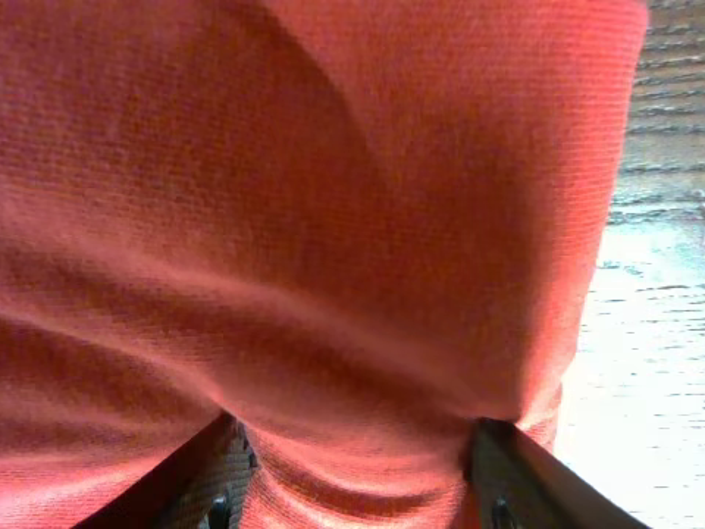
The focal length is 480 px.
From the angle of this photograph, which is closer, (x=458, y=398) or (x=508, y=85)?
(x=508, y=85)

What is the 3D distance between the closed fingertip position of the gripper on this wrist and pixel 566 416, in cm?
4.7

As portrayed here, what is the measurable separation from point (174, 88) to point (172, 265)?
2.9cm

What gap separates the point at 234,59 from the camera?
0.072 m

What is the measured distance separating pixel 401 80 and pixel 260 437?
0.238 feet

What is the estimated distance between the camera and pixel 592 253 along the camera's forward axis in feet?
0.277

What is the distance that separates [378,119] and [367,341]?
0.039 m

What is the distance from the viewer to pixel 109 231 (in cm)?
7.8

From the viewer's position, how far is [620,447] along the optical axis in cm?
10.7

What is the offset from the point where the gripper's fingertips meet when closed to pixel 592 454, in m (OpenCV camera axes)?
(0.054, 0.009, 0.013)

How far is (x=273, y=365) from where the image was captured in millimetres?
88

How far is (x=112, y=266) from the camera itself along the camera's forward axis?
82 mm

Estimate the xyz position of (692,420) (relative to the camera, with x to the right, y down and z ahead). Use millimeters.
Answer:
(75, 34, 102)

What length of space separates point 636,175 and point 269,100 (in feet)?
0.204

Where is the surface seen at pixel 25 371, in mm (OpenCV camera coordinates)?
(-64, 21, 93)

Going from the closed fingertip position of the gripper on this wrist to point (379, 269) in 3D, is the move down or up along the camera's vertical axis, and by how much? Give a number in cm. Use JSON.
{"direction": "up", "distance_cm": 3.4}

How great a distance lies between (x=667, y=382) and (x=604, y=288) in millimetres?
28

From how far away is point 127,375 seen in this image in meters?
0.095

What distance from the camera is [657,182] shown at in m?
0.080

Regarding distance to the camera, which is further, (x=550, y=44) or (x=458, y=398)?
(x=458, y=398)

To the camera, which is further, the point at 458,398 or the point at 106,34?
the point at 458,398

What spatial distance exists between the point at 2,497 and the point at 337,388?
0.088m

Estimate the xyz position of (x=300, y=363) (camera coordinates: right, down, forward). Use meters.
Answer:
(-0.010, 0.018, 0.089)

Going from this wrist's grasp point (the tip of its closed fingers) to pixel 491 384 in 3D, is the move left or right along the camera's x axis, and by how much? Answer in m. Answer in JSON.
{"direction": "right", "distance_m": 0.025}

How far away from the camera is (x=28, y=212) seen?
7.7 cm
